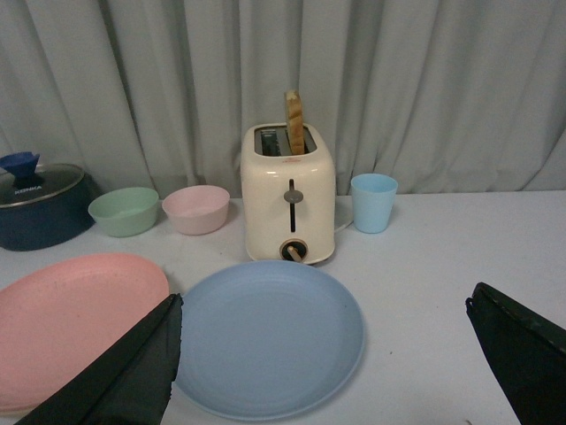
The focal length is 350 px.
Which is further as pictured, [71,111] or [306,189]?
[71,111]

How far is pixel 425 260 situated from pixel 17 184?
0.66 metres

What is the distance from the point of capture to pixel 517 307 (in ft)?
0.28

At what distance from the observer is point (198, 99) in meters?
0.59

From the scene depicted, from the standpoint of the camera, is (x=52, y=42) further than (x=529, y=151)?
No

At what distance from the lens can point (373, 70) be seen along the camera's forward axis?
569 mm

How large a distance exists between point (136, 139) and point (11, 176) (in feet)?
0.71

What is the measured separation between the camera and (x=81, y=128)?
24.19 inches

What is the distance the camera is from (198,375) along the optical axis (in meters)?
0.36

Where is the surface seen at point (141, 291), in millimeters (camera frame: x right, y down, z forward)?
(-191, 101, 475)

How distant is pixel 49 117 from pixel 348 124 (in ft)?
1.73

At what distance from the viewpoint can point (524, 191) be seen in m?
0.71

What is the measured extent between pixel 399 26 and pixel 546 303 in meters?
0.44

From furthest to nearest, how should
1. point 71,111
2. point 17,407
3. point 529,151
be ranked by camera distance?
1. point 529,151
2. point 71,111
3. point 17,407

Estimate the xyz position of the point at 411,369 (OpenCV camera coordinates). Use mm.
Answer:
(137, 163, 373)

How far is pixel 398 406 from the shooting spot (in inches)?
13.33

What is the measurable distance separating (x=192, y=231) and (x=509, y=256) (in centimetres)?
50.9

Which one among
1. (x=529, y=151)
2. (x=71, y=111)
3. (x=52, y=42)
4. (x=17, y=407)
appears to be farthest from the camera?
(x=529, y=151)

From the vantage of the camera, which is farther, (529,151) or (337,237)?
(529,151)

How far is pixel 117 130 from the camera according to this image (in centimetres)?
62.1

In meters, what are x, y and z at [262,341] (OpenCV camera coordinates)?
(-0.024, 0.143, 0.405)

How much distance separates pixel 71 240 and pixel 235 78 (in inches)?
15.61

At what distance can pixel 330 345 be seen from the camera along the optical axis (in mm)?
394
